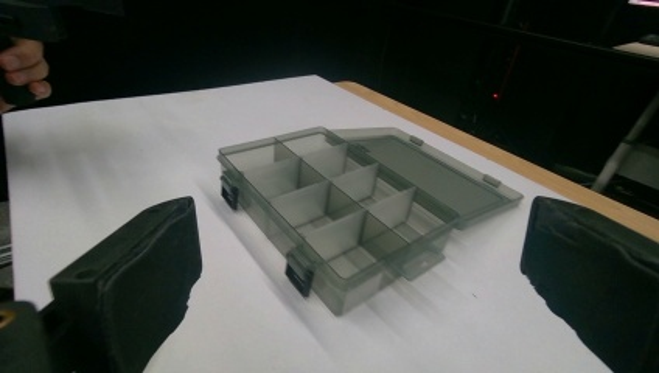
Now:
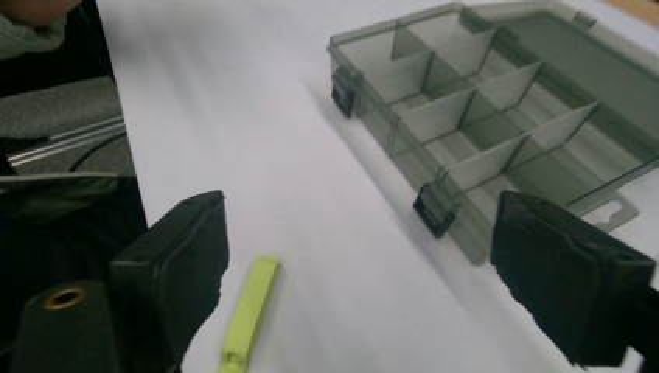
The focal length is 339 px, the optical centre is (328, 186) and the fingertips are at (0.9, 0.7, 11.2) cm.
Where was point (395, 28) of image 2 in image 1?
[274, 144]
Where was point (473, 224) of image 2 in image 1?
[333, 283]
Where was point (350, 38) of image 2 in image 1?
[236, 150]
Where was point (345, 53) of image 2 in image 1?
[231, 160]
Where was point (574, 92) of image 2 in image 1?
[403, 183]
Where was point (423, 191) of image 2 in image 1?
[289, 257]
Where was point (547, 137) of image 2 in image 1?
[389, 214]
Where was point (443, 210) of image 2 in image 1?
[303, 268]
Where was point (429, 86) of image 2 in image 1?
[302, 184]
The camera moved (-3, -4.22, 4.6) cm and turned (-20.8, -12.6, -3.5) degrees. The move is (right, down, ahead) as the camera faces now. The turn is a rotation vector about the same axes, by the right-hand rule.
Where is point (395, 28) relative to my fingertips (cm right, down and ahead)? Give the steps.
Match in image 1: (274, 144)
Lens distortion: small
With the camera's turn undone = (274, 144) rotated by (20.8, 12.6, 3.5) degrees = (355, 6)
Disparity in x = 355 - 395 = -40 px
Pixels from centre = 355 - 328 = 27 px
Depth = (focal length · move right - pixels from centre · move ahead) / disparity = (339 · (-3) - 27 · 4.6) / (-40) = (-1017 - 124.2) / (-40) = -1141.2 / (-40) = 28.5 cm
Right of the camera = (x - centre x) · depth / focal length = (395 - 328) · 28.5 / 339 = 5.6 cm
Down from the camera = (y - centre y) · depth / focal length = (28 - 186) · 28.5 / 339 = -13.3 cm
From the fingertips = (right, down, depth) - fingertips = (5.6, -13.3, 28.5) - (0.9, 0.7, 11.2) = (4.7, -14.0, 17.3) cm
Between the fingers? no
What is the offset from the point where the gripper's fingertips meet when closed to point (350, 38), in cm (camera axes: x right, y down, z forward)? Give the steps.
Match in image 1: (236, 150)
Lens distortion: small
With the camera's turn undone = (236, 150) rotated by (20.8, 12.6, 3.5) degrees = (314, 14)
Disparity in x = 314 - 350 = -36 px
Pixels from centre = 314 - 328 = -14 px
Depth = (focal length · move right - pixels from centre · move ahead) / disparity = (339 · (-3) - (-14) · 4.6) / (-36) = (-1017 - (-64.4)) / (-36) = -952.6 / (-36) = 26.5 cm
Right of the camera = (x - centre x) · depth / focal length = (350 - 328) · 26.5 / 339 = 1.7 cm
Down from the camera = (y - centre y) · depth / focal length = (38 - 186) · 26.5 / 339 = -11.6 cm
From the fingertips = (right, down, depth) - fingertips = (1.7, -11.6, 26.5) - (0.9, 0.7, 11.2) = (0.8, -12.3, 15.3) cm
Between the fingers? no
